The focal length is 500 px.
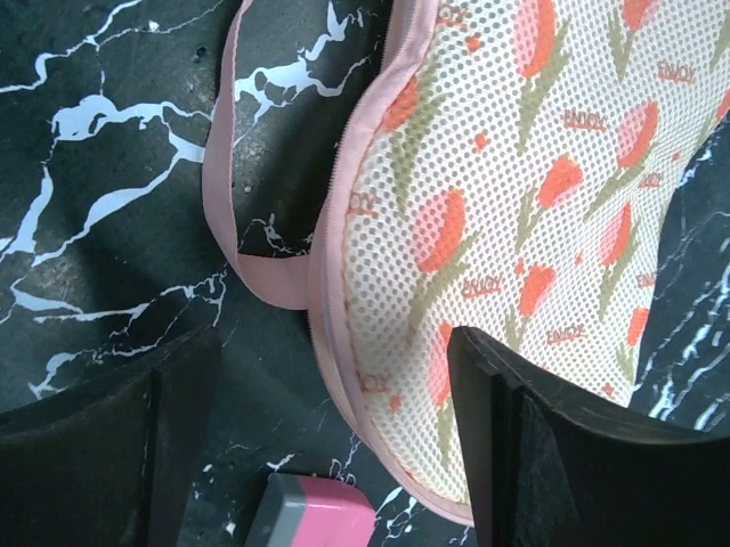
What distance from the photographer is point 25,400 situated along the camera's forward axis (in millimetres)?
172

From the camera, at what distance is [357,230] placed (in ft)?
0.489

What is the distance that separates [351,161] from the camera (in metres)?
0.150

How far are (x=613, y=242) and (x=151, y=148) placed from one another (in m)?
0.195

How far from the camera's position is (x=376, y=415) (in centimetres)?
15.7

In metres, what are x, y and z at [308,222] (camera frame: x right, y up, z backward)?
(-0.023, 0.020, -0.200)

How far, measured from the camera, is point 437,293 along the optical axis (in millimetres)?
169

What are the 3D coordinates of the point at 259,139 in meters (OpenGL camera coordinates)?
(-0.039, 0.050, -0.184)

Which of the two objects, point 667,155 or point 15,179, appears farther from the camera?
point 667,155

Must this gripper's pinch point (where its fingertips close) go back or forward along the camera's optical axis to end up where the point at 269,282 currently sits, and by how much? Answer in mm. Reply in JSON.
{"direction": "forward", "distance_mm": 40}

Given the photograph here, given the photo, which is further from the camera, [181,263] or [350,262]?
[181,263]

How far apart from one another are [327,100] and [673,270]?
244 millimetres

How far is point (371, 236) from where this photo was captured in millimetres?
151

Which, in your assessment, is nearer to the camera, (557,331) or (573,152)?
(573,152)

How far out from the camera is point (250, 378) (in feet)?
0.676

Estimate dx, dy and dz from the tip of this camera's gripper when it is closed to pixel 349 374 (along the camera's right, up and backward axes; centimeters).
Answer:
(0.5, -1.2, -0.2)

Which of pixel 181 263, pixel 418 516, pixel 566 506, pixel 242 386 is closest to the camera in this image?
pixel 566 506

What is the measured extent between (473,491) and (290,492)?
0.354ft

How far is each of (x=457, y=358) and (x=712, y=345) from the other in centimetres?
29.6

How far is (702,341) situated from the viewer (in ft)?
1.105

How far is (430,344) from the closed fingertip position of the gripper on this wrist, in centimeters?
3.6

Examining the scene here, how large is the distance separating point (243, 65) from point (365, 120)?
5.7 cm

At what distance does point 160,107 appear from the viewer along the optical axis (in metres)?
0.168

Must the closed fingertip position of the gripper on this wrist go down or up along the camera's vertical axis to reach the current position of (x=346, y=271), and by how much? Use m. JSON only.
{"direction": "up", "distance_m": 0.019}

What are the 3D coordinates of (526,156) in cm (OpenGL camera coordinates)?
(5.8, 4.2, -17.7)

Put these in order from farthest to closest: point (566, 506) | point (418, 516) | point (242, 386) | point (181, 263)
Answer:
point (418, 516), point (242, 386), point (181, 263), point (566, 506)

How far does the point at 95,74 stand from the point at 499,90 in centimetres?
13.3
